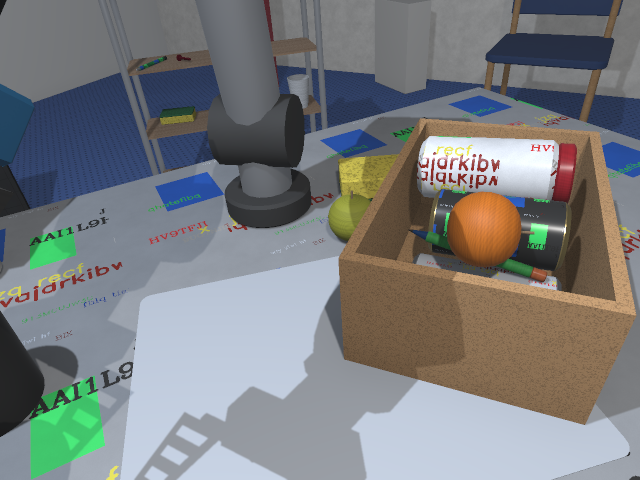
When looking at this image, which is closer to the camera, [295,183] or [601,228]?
[601,228]

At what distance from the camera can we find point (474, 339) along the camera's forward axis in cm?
34.9

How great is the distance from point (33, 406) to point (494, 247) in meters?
0.420

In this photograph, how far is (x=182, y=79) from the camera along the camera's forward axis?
11.546 feet

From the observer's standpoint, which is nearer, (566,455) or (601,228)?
(566,455)

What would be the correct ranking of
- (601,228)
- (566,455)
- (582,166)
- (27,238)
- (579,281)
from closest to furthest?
(566,455) → (601,228) → (579,281) → (582,166) → (27,238)

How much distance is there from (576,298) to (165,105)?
312.9 cm

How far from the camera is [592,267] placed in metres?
0.378

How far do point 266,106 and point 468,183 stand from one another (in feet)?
0.818

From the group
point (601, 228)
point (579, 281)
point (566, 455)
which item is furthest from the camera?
point (579, 281)

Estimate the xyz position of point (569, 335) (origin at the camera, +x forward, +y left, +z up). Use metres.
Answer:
(0.314, -0.172, -0.066)

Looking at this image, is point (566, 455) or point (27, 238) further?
point (27, 238)

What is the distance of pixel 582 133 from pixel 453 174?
0.171 m

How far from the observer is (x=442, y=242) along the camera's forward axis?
1.403 ft

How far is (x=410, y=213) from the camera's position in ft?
1.866

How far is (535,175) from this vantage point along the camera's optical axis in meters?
0.432

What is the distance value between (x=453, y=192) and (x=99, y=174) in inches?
85.88

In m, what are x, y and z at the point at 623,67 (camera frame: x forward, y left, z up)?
(2.521, -1.682, 0.956)

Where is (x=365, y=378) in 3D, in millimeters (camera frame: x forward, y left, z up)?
(406, -41, -123)

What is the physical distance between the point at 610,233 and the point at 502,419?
0.170 m

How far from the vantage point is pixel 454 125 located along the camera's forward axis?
1.819ft

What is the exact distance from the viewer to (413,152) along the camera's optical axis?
518 millimetres

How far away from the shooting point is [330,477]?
13.25 inches
